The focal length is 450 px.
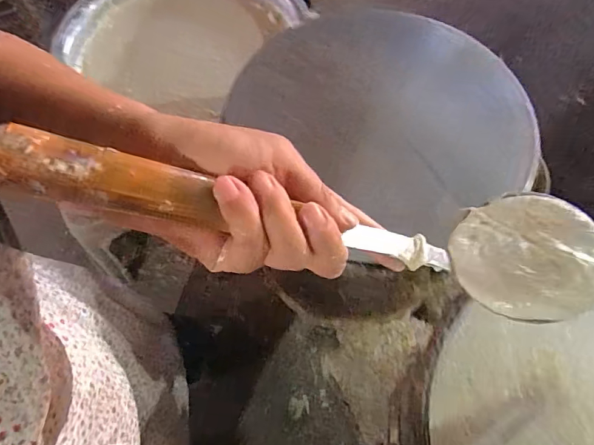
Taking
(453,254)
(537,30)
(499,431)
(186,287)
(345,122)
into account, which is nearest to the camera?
(453,254)

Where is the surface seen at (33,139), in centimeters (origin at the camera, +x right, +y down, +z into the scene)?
(-10.9, -3.4, 18.5)

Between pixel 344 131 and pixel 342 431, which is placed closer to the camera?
pixel 344 131

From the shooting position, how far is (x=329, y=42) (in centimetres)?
62.6

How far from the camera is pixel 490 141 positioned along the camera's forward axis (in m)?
0.56

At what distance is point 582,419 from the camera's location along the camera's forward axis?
1.353 ft

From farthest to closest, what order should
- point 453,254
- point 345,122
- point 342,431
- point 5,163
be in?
point 342,431
point 345,122
point 453,254
point 5,163

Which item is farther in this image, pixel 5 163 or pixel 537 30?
pixel 537 30

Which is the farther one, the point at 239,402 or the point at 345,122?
the point at 239,402

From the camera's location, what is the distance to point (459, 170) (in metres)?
0.55

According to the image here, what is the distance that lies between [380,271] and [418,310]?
41.7cm

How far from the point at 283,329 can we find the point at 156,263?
1.491ft

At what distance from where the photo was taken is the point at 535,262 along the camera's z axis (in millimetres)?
292

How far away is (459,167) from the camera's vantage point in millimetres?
551

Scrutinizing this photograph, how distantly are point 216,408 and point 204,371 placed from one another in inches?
4.44

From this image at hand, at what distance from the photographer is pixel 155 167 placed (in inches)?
8.24

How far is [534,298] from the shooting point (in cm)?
28.1

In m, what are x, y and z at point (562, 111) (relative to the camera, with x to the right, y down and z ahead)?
(0.977, -0.410, 1.642)

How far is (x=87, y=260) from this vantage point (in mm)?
1187

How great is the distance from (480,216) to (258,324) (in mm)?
1119

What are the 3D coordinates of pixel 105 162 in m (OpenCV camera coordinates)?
(-0.084, -0.026, 0.196)

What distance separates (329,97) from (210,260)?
41.1 cm

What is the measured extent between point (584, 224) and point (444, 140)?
293 mm
